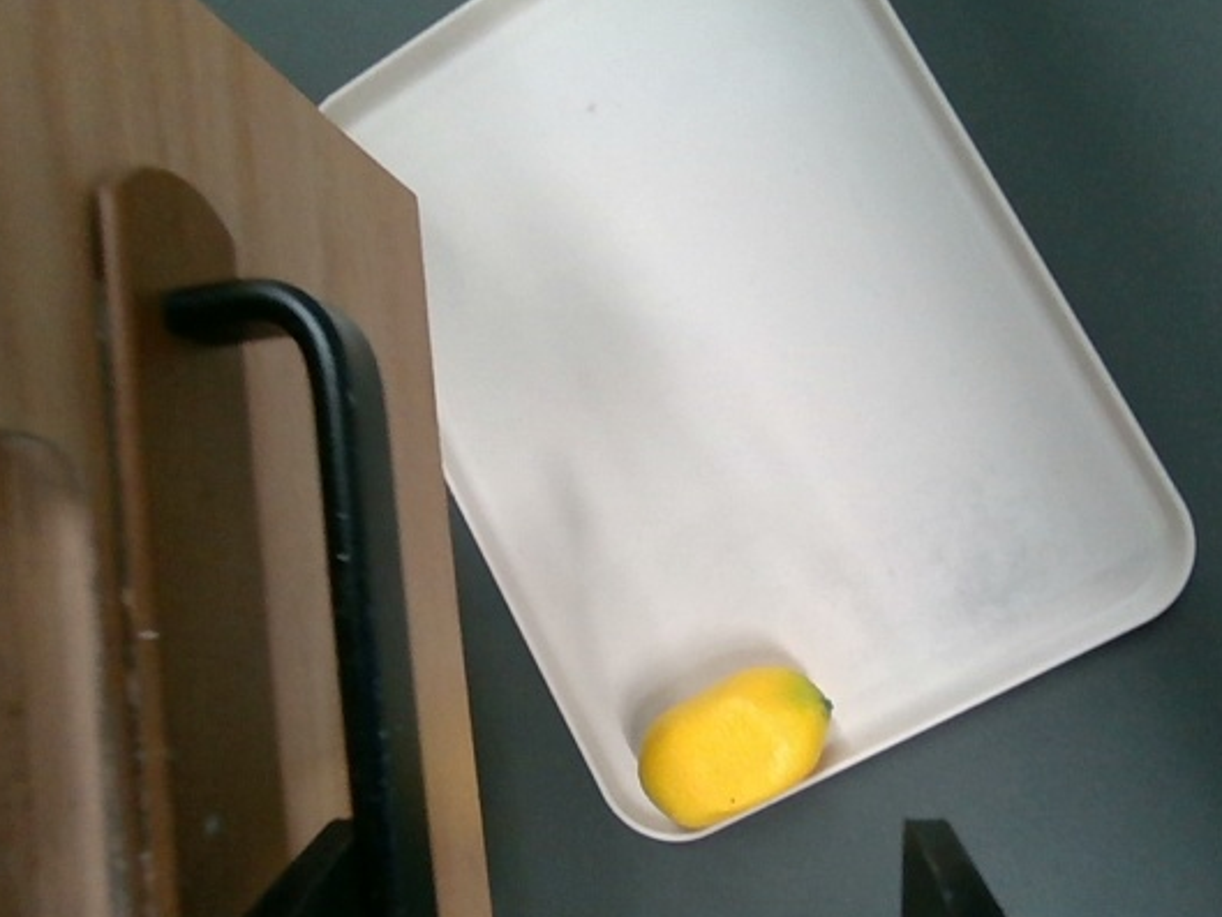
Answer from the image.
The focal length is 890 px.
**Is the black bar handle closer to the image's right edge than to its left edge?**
No

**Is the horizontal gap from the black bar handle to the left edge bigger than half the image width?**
No

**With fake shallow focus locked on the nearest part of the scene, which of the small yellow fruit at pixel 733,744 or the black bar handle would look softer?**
The small yellow fruit

